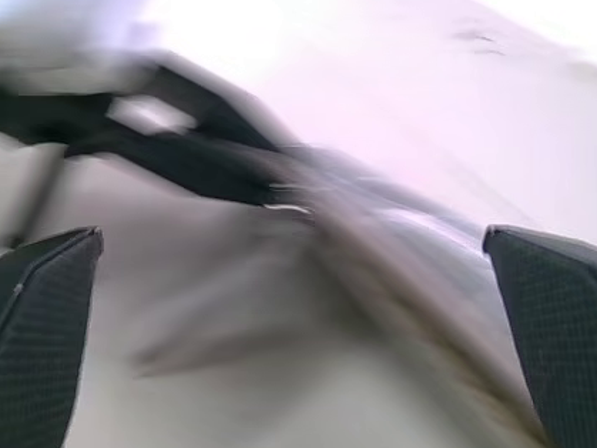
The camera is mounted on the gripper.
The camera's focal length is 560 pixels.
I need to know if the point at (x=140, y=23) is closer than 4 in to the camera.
no
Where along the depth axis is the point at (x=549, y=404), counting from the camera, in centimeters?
8 cm
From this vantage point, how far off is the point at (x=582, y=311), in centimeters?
8 cm
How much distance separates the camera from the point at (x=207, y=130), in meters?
0.20 m
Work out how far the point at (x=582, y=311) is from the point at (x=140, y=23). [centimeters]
11 cm
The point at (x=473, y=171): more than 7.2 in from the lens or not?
yes
